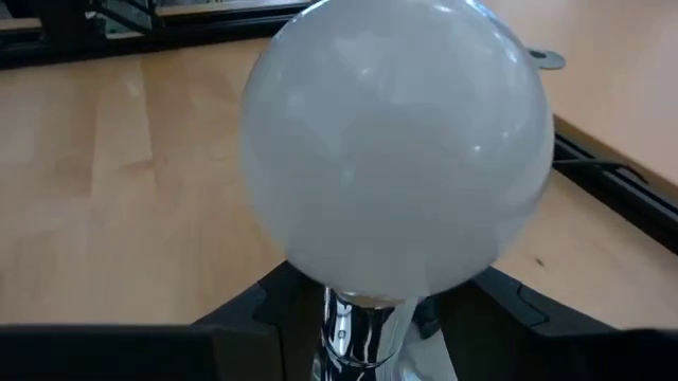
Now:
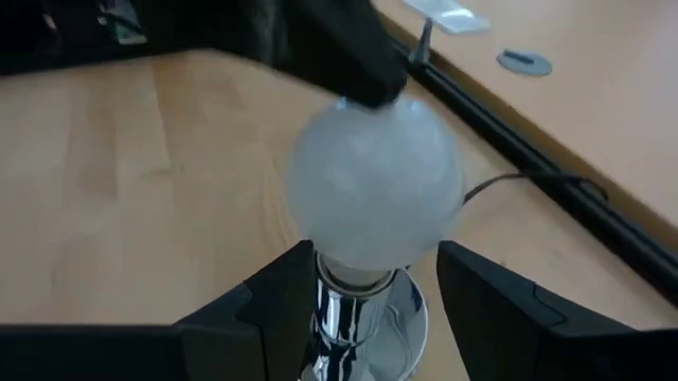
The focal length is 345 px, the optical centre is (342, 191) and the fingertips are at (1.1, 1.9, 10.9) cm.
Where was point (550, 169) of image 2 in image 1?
[583, 156]
